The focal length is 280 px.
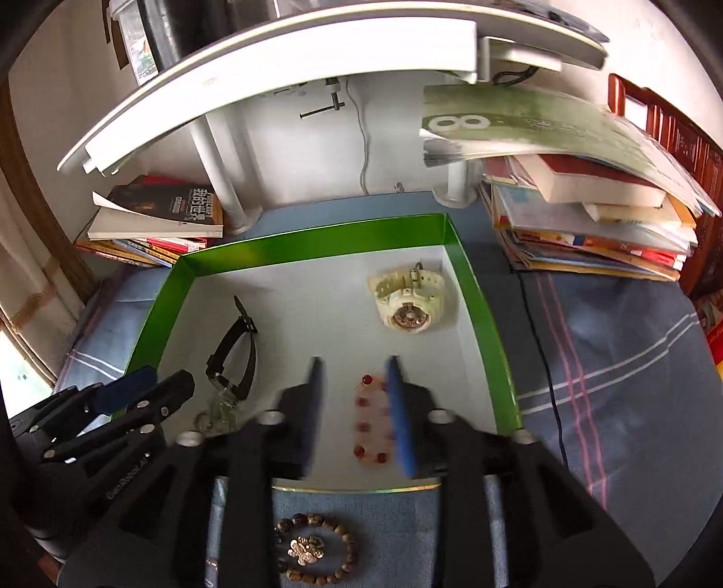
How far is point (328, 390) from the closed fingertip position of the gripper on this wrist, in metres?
0.095

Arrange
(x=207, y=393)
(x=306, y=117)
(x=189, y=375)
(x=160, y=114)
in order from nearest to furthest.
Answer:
(x=160, y=114), (x=189, y=375), (x=207, y=393), (x=306, y=117)

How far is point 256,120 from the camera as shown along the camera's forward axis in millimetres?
347

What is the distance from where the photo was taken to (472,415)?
17.8cm

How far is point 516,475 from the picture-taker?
5.4cm

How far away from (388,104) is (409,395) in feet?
1.282

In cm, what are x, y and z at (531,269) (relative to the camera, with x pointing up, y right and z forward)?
(2.6, 17.6, 24.1)

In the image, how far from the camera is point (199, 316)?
26.7 cm

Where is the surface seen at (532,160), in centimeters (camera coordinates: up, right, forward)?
(10.6, 13.8, 16.9)

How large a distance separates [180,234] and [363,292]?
26.5cm

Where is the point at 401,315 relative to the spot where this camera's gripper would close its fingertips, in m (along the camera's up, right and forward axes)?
(0.019, 0.034, 0.096)

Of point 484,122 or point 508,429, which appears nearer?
point 508,429

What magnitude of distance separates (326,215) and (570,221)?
0.326m

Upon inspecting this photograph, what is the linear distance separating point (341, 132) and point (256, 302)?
0.277 m

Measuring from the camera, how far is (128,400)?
0.320ft

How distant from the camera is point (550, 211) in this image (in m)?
0.192

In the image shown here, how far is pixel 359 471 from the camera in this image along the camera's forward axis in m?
0.165

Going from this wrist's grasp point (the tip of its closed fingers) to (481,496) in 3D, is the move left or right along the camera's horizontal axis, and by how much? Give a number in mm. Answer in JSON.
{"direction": "right", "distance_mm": 26}

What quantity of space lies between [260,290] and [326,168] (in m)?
0.244

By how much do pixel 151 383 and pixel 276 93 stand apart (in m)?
0.393

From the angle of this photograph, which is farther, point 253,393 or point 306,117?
point 306,117

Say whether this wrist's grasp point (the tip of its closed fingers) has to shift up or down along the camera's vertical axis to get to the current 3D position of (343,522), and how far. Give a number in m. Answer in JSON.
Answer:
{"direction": "down", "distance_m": 0.118}

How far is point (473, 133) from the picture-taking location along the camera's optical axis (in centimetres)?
13.9

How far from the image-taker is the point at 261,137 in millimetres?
371

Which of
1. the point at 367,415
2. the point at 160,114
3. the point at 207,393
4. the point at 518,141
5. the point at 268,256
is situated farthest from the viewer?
the point at 268,256

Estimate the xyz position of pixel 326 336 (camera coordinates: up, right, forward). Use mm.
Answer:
(-38, -28, 247)

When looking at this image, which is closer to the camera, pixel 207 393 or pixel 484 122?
pixel 484 122
